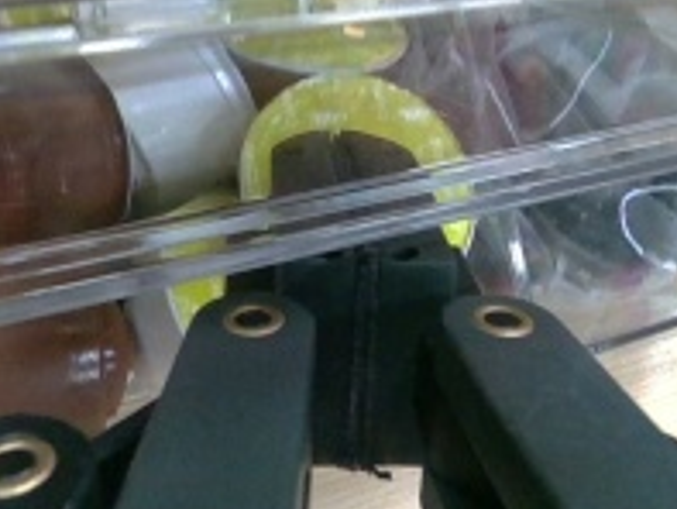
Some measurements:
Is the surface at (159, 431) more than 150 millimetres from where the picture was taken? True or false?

false

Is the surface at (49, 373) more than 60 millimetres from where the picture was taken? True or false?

true

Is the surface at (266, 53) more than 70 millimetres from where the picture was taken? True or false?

true

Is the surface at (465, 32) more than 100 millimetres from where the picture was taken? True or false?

true

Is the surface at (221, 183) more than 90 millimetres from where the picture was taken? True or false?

true

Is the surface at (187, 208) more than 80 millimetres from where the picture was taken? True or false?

true

